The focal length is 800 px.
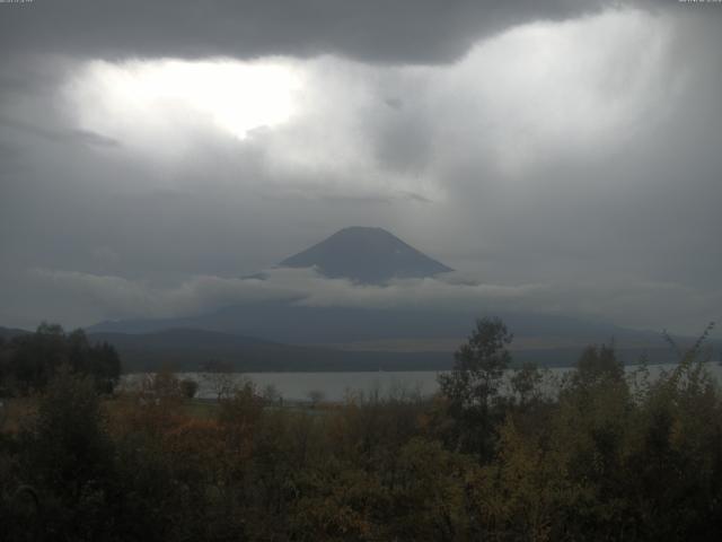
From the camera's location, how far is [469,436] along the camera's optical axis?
31922 millimetres

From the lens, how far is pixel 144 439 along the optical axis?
12977 mm

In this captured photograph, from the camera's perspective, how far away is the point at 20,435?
39.0ft

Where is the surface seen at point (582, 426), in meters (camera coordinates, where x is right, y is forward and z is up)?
(3.80, 13.68, -2.66)

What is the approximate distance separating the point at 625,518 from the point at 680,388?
10.9 feet

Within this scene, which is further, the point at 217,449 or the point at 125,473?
the point at 217,449

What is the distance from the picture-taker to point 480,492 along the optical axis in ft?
45.3

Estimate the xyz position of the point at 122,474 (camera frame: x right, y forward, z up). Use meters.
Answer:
(-3.38, 11.30, -2.88)

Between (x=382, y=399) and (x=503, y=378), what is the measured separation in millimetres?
5684

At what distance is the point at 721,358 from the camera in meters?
18.1

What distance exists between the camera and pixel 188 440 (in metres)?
22.6

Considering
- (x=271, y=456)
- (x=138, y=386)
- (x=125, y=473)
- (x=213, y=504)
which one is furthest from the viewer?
(x=138, y=386)

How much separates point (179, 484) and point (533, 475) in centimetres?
582

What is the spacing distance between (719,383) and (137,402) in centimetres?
2010

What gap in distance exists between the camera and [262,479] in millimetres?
18125

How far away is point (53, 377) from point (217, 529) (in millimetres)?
3566

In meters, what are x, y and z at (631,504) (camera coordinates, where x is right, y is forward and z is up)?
(4.26, 12.59, -3.67)

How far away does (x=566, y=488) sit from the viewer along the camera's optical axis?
518 inches

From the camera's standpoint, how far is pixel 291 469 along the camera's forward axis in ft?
58.3

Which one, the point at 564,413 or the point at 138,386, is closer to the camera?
the point at 564,413

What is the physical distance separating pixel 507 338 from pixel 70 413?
87.0ft

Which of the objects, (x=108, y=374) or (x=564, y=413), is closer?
(x=564, y=413)

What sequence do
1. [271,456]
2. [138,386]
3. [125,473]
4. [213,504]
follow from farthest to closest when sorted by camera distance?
[138,386]
[271,456]
[213,504]
[125,473]
